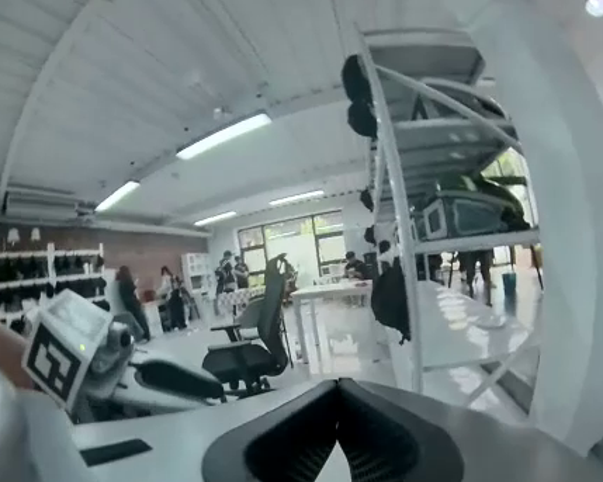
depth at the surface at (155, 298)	13 ft.
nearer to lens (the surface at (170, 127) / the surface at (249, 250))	The surface at (170, 127).
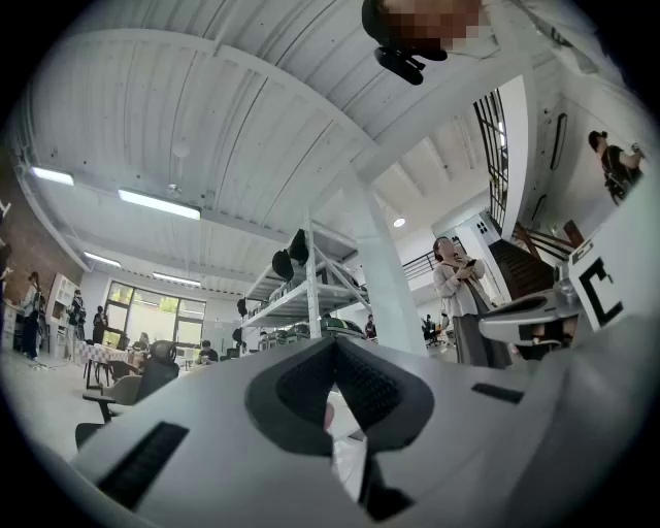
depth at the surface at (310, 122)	4 ft.
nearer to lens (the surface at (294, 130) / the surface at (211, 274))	The surface at (294, 130).
